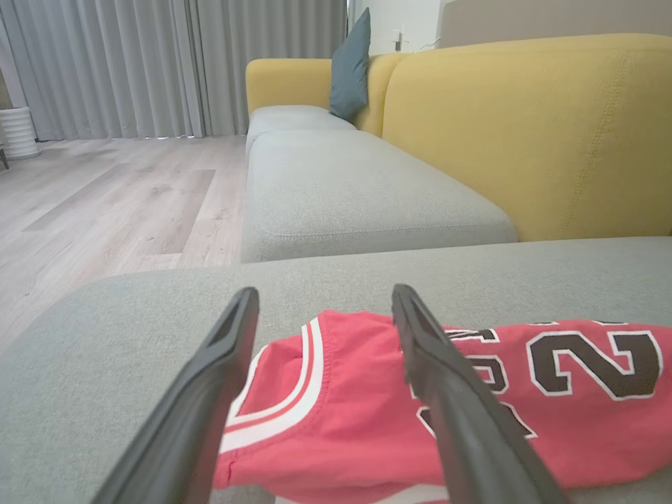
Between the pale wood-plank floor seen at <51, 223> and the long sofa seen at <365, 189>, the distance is one hundred fifty-two centimetres.
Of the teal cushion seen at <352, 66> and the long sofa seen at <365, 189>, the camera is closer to the long sofa.
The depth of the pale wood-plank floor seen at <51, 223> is one hundred forty-seven centimetres.
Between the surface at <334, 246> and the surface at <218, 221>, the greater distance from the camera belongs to the surface at <218, 221>.
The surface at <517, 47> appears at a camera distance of eighty-three centimetres.
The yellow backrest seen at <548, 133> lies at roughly sixty-nine centimetres from the camera.
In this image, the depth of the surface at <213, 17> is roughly three hundred eleven centimetres.
